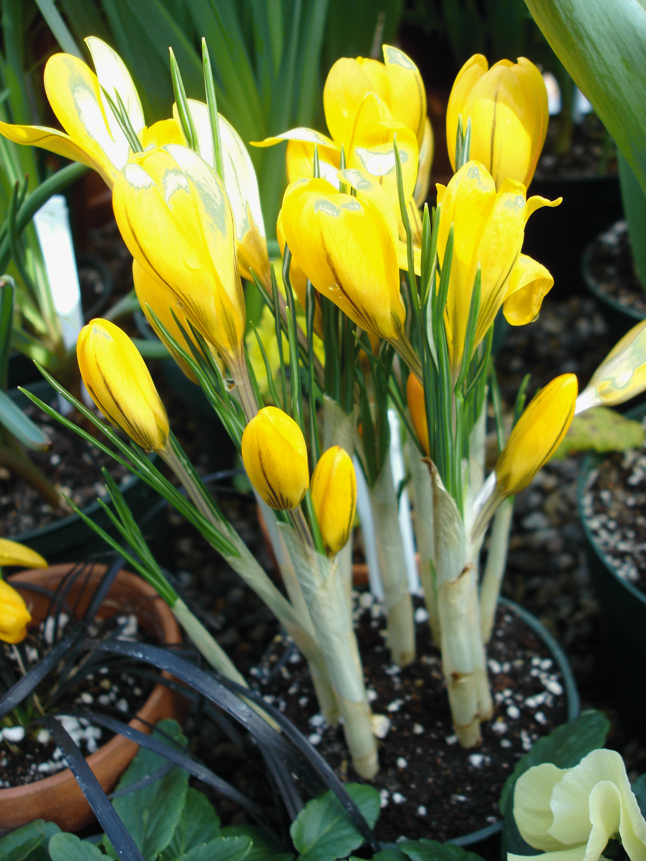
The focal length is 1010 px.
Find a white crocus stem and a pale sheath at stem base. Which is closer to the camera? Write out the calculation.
White crocus stem: at (264, 585), depth ≈ 27.4 cm
Pale sheath at stem base: at (393, 567), depth ≈ 30.5 cm
Compare the depths: 27.4 < 30.5
Closer to the camera: white crocus stem
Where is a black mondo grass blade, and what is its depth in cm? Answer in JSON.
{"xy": [244, 717], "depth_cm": 26.9}
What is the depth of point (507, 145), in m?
0.237
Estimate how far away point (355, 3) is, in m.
0.328
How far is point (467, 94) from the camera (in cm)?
24.0
